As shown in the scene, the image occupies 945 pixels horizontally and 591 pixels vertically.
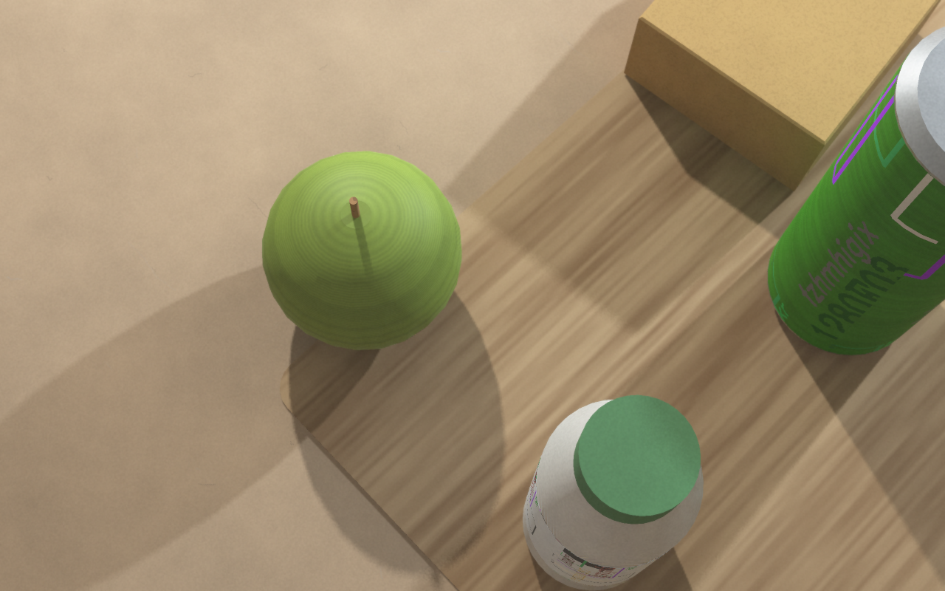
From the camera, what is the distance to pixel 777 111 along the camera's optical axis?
15.63 inches

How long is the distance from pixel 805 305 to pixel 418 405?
0.436 ft

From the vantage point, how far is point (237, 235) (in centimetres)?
42.0

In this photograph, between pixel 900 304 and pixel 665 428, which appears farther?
pixel 900 304

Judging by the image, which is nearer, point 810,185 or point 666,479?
point 666,479

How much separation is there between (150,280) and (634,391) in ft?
0.569

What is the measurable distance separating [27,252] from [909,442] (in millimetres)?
313

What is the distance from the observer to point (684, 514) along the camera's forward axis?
12.06 inches

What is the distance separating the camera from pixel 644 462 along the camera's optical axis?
287 millimetres

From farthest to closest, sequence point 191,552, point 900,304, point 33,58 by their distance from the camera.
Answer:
point 33,58
point 191,552
point 900,304

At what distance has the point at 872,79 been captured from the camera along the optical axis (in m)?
0.401

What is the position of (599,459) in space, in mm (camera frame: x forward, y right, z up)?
(287, 31, -40)

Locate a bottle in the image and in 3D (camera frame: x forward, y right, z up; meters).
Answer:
(613, 491), at (0.284, 0.034, -0.047)

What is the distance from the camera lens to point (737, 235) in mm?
423

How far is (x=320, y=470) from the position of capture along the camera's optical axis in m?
0.392

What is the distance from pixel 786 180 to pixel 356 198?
0.551 ft

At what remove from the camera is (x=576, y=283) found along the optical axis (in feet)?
1.363

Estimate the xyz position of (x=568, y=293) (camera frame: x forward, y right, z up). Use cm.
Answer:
(41.4, 3.4, 0.1)
